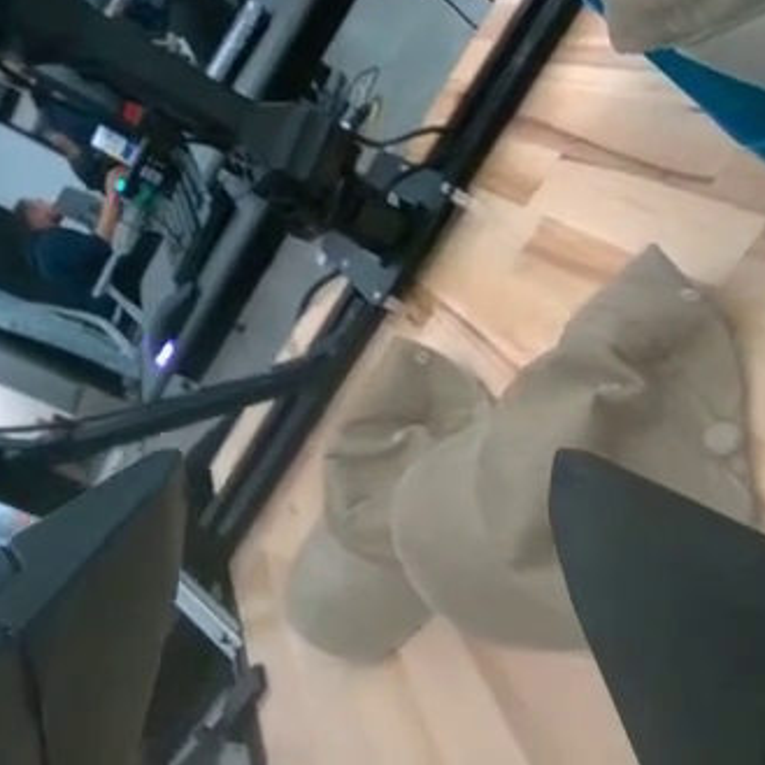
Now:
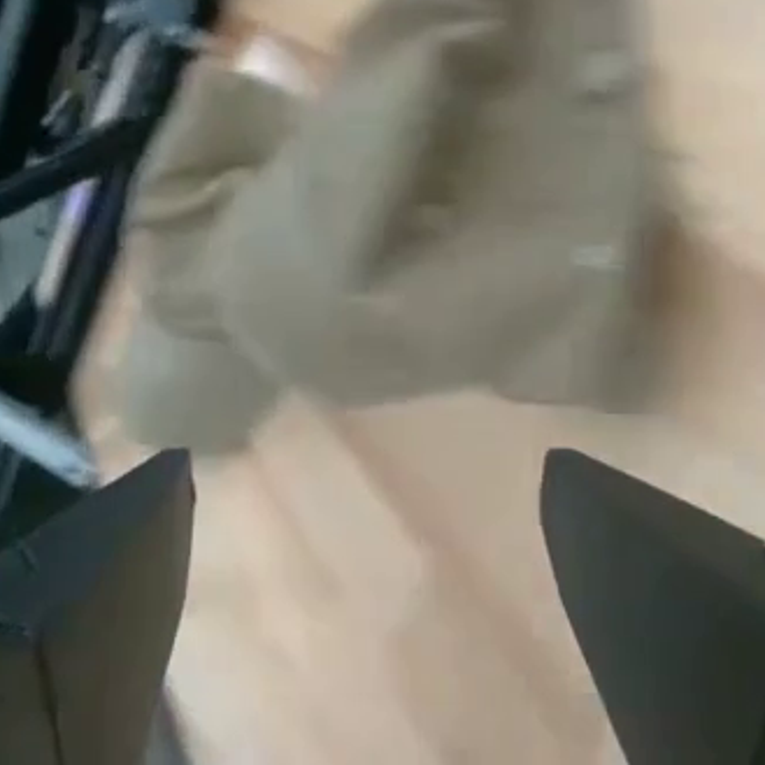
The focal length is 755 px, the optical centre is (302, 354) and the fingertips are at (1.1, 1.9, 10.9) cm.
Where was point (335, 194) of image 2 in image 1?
[504, 489]
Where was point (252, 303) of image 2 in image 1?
[423, 546]
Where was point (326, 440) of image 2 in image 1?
[467, 666]
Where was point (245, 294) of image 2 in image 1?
[417, 536]
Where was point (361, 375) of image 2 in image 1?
[508, 626]
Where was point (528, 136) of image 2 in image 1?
[659, 471]
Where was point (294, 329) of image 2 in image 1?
[456, 575]
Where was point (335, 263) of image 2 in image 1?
[502, 542]
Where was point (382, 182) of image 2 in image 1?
[544, 490]
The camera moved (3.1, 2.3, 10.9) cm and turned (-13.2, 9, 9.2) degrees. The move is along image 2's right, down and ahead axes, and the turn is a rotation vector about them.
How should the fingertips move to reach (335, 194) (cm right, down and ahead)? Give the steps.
Same point in image 1: (504, 489)
Lens distortion: small
With the camera's turn undone = (504, 489) rotated by (13.2, -9, -9.2) degrees = (384, 289)
Parallax in y = 289 - 194 = 95 px
Pixels from centre = 289 - 354 = -65 px
Depth = (focal length × move down - pixels from centre × move ahead) / parallax = (755 × 2.3 - (-65) × 10.9) / 95 = (1736.5 - (-708.5)) / 95 = 2445 / 95 = 25.7 cm
Right of the camera = (x - centre x) × depth / focal length = (335 - 302) × 25.7 / 755 = 1.1 cm
Down from the camera = (y - centre y) × depth / focal length = (194 - 354) × 25.7 / 755 = -5.4 cm
From the fingertips = (right, down, depth) - fingertips = (1.1, -5.4, 25.7) - (1.1, 1.9, 10.9) = (0.0, -7.3, 14.8) cm
Would closing now pinch that exact spot? no
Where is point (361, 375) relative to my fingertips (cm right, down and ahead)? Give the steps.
Same point in image 1: (508, 626)
Lens distortion: small
With the camera's turn undone = (508, 626) rotated by (13.2, -9, -9.2) degrees = (402, 413)
Parallax in x = 402 - 361 = 41 px
Pixels from centre = 402 - 302 = 100 px
Depth = (focal length × move right - pixels from centre × move ahead) / parallax = (755 × 3.1 - 100 × 10.9) / 41 = (2340.5 - 1090) / 41 = 1250.5 / 41 = 30.5 cm
Right of the camera = (x - centre x) × depth / focal length = (361 - 302) × 30.5 / 755 = 2.4 cm
Down from the camera = (y - centre y) × depth / focal length = (375 - 354) × 30.5 / 755 = 0.8 cm
From the fingertips = (right, down, depth) - fingertips = (2.4, 0.8, 30.5) - (1.1, 1.9, 10.9) = (1.3, -1.1, 19.6) cm
Would closing now pinch that exact spot? no
